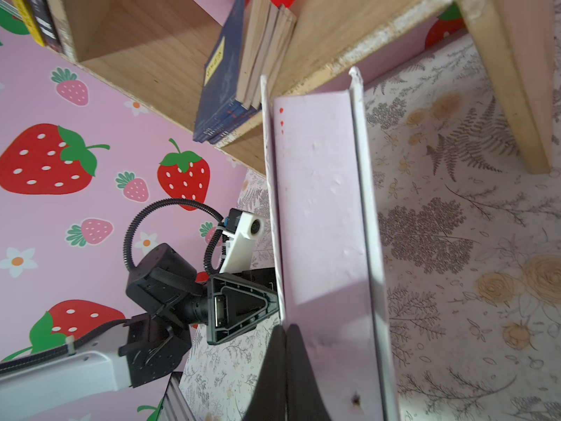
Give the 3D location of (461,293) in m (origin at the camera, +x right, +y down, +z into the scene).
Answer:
(0.190, 0.081, 0.242)

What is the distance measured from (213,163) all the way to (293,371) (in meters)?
0.853

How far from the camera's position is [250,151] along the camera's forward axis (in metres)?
0.470

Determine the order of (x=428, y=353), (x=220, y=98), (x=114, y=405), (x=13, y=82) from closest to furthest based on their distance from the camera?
(x=428, y=353), (x=220, y=98), (x=13, y=82), (x=114, y=405)

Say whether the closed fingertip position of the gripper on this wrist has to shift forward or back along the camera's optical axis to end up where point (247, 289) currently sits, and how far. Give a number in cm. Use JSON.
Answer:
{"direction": "forward", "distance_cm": 15.5}

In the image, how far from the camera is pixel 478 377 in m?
0.211

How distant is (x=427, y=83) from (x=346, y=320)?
417mm

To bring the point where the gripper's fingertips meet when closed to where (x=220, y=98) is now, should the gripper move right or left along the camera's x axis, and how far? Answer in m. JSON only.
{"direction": "left", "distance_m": 0.080}

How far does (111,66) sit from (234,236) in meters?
0.293

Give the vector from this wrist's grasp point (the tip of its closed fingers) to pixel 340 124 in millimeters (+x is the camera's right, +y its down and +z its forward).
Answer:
(23, -82, 1)

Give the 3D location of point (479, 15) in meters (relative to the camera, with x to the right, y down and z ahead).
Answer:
(0.111, -0.102, 0.126)

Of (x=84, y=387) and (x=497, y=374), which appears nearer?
(x=497, y=374)

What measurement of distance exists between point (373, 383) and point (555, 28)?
40.6 centimetres

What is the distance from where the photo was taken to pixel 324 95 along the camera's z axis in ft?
0.324

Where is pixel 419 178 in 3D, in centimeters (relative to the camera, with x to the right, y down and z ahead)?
(19.5, -4.2, 32.3)

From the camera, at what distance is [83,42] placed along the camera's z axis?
0.311m

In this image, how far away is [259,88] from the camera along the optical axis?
10.48 inches

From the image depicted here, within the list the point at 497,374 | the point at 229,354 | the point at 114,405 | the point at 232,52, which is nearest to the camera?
the point at 497,374

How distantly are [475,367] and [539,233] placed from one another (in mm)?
130

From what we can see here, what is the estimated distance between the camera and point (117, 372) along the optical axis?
0.986ft

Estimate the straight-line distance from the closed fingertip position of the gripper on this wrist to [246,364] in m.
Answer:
0.454

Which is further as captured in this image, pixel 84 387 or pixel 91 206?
pixel 91 206

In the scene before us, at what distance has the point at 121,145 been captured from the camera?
70.0 centimetres

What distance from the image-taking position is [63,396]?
0.295m

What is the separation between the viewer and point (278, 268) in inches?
3.61

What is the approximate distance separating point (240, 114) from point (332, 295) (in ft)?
0.788

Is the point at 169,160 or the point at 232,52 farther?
the point at 169,160
